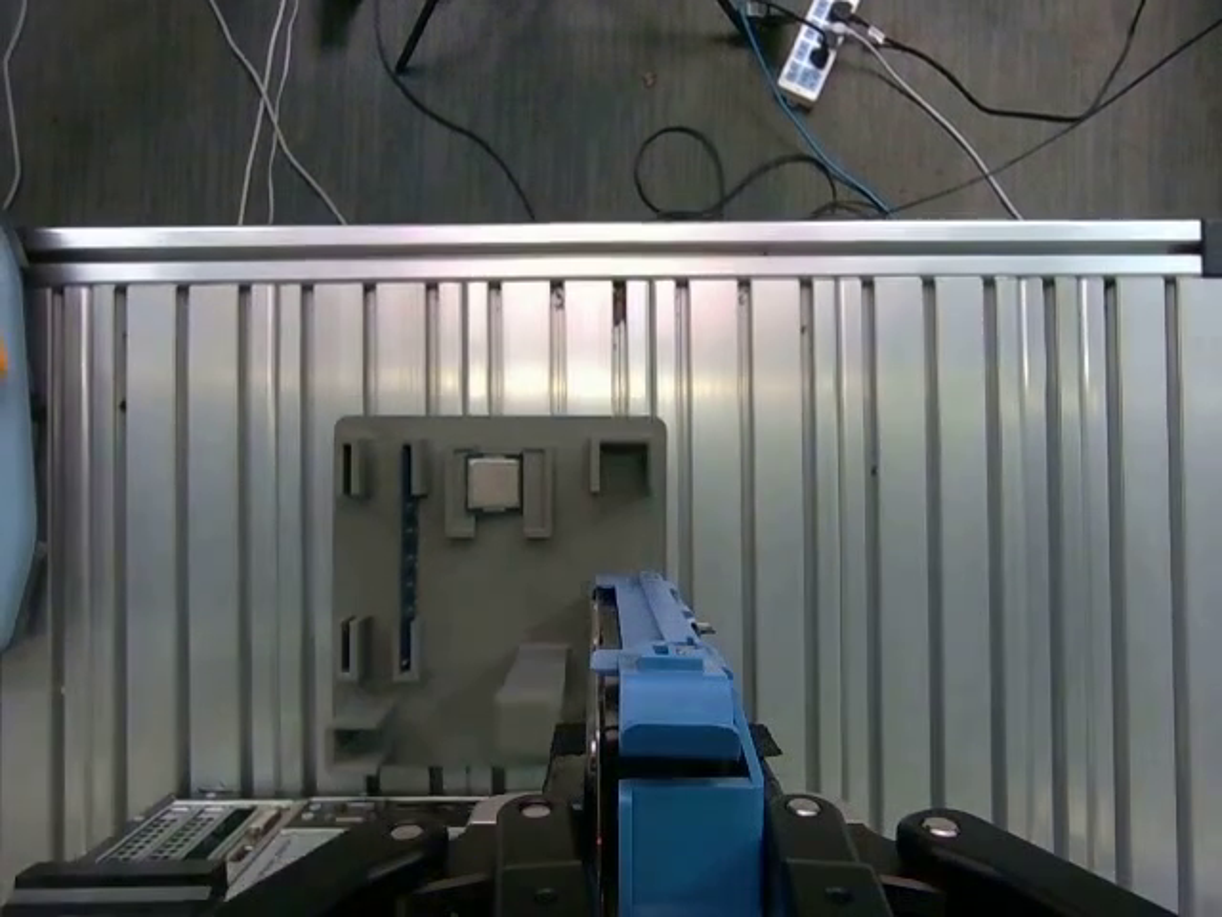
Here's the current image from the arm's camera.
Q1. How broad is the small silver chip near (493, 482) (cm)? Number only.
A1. 3.2

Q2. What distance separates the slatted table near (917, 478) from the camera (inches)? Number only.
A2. 19.1

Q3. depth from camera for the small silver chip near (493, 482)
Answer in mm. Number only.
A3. 463

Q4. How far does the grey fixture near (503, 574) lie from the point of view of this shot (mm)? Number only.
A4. 470

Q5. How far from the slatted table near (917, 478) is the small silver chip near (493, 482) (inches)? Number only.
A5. 10.6

